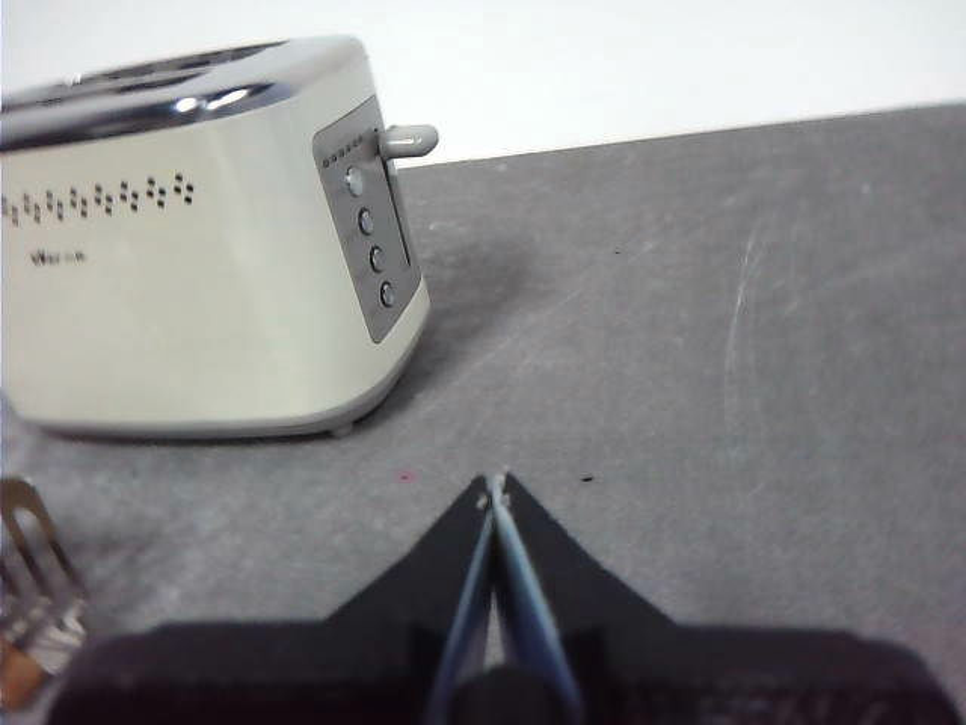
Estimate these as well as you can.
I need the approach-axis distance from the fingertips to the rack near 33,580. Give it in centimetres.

15.3 cm

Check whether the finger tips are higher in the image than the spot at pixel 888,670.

Yes

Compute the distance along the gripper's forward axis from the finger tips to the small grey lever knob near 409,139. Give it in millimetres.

266 mm

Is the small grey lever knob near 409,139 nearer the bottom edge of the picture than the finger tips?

No

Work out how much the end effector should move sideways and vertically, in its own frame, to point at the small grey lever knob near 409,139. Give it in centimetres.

4.4 cm to the left, 5.1 cm up

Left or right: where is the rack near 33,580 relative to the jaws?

Left

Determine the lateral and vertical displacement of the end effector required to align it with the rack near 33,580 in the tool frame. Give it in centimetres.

21.4 cm to the left, 13.7 cm down

